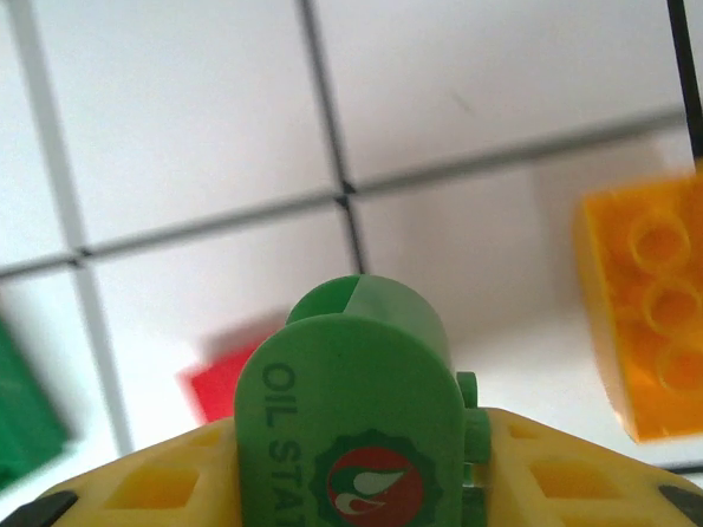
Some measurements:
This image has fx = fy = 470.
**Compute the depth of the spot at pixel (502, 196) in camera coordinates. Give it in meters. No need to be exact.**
The estimated depth of the spot at pixel (502, 196) from the camera is 0.14 m.

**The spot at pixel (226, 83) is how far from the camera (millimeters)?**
Relative to the camera, the spot at pixel (226, 83) sits at a depth of 151 mm.

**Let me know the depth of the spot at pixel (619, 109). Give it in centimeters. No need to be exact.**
The spot at pixel (619, 109) has a depth from the camera of 13 cm.

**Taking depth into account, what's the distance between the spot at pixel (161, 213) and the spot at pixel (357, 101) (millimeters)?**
Between the spot at pixel (161, 213) and the spot at pixel (357, 101), the distance is 76 mm.

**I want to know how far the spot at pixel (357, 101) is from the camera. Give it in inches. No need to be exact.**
In camera coordinates, the spot at pixel (357, 101) has a depth of 6 in.

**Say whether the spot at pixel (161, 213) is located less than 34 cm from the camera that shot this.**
Yes.

